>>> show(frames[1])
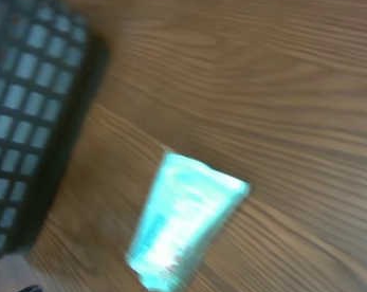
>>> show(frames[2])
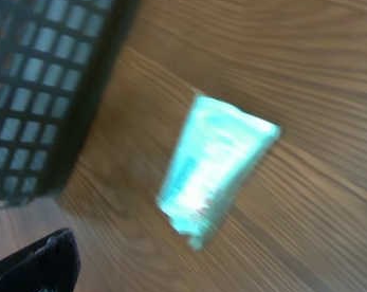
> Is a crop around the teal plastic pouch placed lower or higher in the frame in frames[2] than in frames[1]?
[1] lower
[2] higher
[2] higher
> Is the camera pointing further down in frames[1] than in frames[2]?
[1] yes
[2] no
[2] no
